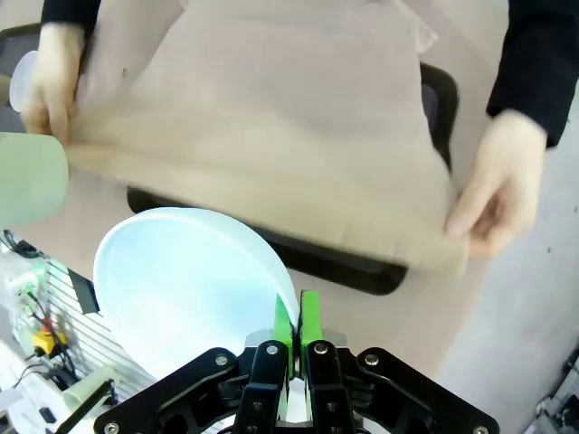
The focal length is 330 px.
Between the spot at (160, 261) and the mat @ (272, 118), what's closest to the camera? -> spot at (160, 261)
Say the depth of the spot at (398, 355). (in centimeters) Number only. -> 42.7
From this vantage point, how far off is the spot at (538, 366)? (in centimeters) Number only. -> 125.9
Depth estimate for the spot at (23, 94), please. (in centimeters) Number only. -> 42.3
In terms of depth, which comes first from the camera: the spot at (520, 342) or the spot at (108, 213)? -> spot at (108, 213)
